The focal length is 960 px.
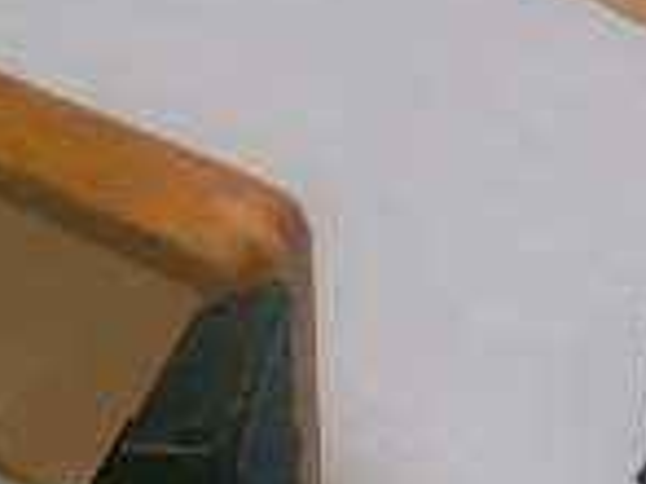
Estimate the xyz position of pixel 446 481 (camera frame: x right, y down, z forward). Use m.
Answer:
(0.034, 0.065, 0.256)

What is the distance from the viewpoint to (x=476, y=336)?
298mm

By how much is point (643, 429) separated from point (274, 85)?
21.0cm

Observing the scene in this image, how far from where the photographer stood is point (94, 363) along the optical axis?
7.36 inches

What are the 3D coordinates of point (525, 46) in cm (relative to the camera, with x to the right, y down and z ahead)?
(9.5, -9.1, 44.6)

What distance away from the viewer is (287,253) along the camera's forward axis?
156mm

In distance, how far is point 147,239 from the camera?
154 millimetres

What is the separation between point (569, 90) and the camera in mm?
418

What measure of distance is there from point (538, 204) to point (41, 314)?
0.21 m

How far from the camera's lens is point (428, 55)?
0.43 meters

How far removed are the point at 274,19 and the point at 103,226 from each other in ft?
1.01

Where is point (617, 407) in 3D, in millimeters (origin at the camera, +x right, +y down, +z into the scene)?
(89, 50, 279)

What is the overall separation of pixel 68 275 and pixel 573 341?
0.18 m

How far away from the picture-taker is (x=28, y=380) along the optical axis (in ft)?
0.68

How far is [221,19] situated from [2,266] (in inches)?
11.08

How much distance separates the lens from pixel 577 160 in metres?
0.38

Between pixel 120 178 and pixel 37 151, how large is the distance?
0.02 metres

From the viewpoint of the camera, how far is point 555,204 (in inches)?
13.88
